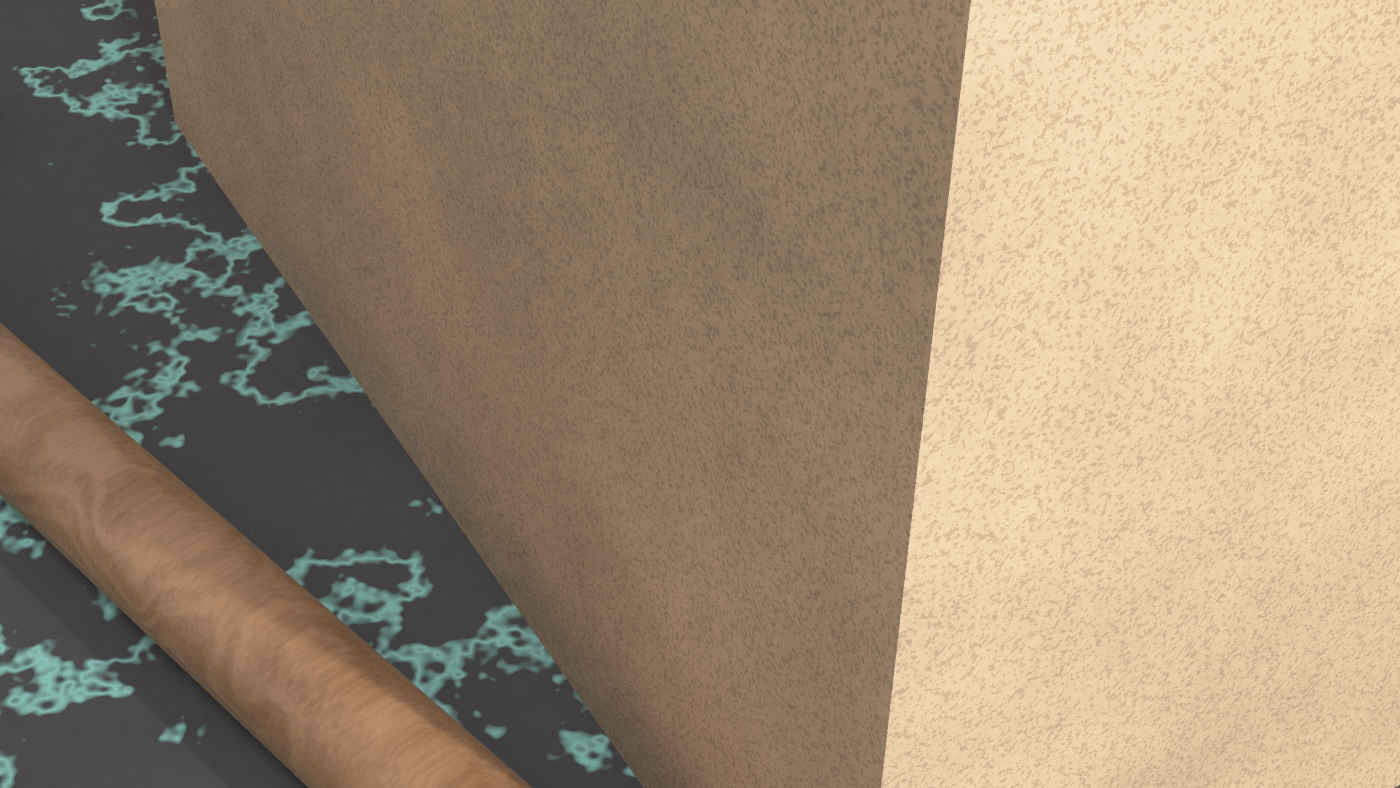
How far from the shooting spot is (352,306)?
1.498 ft

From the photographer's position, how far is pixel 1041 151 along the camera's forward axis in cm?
24.0

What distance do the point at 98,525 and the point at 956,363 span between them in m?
0.210

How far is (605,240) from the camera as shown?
324mm

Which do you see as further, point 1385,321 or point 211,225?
point 211,225

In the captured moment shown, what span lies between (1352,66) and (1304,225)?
0.90 inches

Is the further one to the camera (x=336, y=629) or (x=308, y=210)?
(x=308, y=210)

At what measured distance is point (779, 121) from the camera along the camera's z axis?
0.264 metres

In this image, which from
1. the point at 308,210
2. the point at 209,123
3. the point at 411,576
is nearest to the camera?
the point at 411,576

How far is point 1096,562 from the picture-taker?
297 millimetres

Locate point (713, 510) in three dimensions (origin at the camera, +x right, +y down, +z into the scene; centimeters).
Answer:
(0.2, 1.7, 32.2)

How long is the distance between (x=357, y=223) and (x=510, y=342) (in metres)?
0.071

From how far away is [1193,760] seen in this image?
34.8 centimetres

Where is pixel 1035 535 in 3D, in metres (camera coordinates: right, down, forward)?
(0.043, 0.018, 0.285)

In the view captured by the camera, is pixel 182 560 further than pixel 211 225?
No

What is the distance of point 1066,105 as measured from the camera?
9.34 inches

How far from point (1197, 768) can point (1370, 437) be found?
6.6 cm

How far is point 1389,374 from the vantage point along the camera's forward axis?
0.307m

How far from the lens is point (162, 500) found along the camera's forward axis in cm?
40.9

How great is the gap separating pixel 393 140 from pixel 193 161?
15.0 cm

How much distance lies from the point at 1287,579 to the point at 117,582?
208 mm

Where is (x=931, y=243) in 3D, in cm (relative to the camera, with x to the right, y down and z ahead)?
(2.5, -1.6, 24.2)

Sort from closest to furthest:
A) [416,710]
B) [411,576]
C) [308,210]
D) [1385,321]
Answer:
[1385,321]
[416,710]
[411,576]
[308,210]
